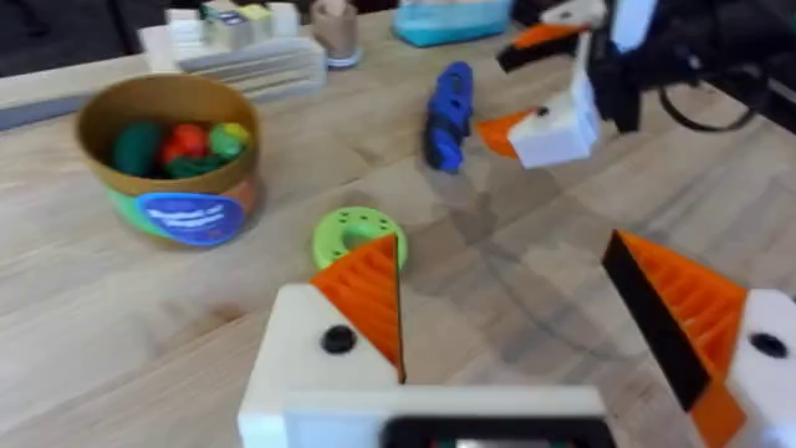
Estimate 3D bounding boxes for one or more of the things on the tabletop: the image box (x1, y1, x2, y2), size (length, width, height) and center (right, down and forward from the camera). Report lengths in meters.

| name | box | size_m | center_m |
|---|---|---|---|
| brown tub | [77, 75, 260, 246] | [0.135, 0.133, 0.095] | [-0.193, -0.048, 0.403] |

